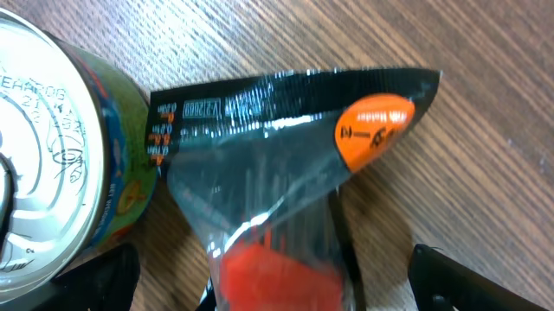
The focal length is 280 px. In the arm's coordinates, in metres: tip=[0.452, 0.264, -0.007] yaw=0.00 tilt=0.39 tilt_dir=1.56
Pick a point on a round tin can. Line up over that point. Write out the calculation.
Round tin can: at (74, 109)
Where the gripper would land: (273, 257)
Offset right in the image ≈ -0.047 m
Offset up in the image ≈ 0.046 m
Image right, in the arm's axes = (cos(yaw), sin(yaw)) = (cos(0.00), sin(0.00)) = (1.000, 0.000)
Image up, in the arm's axes = (-sin(yaw), cos(yaw)) = (0.000, 1.000)
Move = offset right * image right + offset up * image up = -0.047 * (1.000, 0.000) + 0.046 * (0.000, 1.000) = (-0.047, 0.046) m
Target = tip + move = (0.452, 0.264) + (-0.047, 0.046) = (0.405, 0.310) m
Length of the move = sqrt((-0.047)^2 + 0.046^2) = 0.066 m
Lined up to begin with (within 0.02 m)? 0.066 >= 0.02, so no
